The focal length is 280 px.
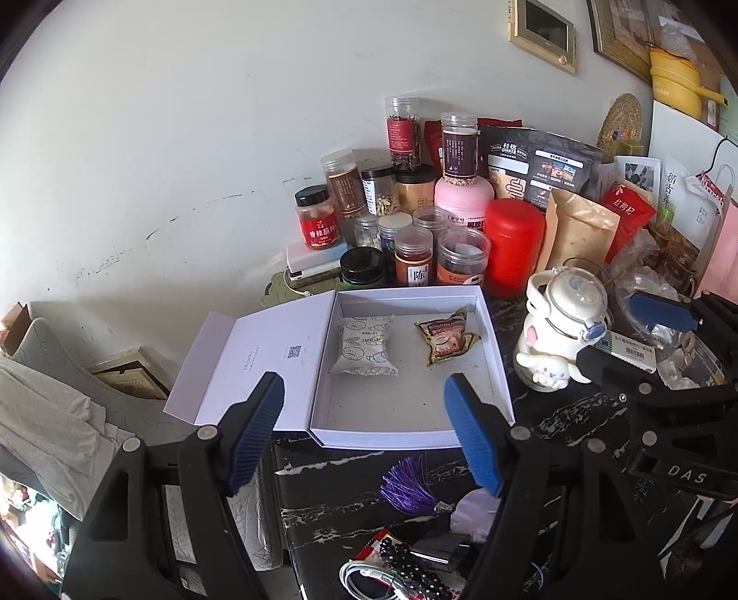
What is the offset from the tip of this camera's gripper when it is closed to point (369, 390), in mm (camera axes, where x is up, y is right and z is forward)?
(-91, 6, 238)

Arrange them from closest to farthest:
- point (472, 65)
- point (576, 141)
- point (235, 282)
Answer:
point (576, 141), point (472, 65), point (235, 282)

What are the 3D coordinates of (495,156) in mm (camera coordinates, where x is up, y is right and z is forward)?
(260, 241, 437)

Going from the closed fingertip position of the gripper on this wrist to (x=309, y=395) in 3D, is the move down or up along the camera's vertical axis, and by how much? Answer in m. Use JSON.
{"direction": "down", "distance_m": 0.079}

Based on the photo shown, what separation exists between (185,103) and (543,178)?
62.8 cm

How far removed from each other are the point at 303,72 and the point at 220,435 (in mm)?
513

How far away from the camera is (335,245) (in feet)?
1.705

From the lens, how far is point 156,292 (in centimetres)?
53.2

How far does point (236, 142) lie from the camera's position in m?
0.408

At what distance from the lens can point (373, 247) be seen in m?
0.483

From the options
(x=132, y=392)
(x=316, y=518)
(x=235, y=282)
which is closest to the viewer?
(x=316, y=518)

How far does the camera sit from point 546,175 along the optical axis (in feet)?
1.220

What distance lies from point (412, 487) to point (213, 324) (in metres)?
0.438

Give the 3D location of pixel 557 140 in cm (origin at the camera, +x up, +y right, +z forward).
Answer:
(25.7, 31.6, 33.1)

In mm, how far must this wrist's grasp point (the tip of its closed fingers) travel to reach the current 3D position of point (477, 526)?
231

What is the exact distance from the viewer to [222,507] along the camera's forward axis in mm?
45

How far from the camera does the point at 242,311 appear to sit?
0.632m

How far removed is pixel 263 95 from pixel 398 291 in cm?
40.6

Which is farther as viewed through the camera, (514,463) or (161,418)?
(161,418)

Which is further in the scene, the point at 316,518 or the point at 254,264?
the point at 254,264

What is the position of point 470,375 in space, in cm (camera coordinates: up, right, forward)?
(-10.8, 14.6, 36.1)

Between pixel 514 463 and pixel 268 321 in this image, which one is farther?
pixel 268 321

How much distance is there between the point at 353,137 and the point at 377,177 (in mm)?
99

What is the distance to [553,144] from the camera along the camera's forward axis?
13.37 inches

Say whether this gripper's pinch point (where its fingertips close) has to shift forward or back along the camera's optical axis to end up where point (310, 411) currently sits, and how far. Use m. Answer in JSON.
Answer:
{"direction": "forward", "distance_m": 0.165}

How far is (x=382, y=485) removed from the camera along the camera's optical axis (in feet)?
0.899

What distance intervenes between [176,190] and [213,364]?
0.333m
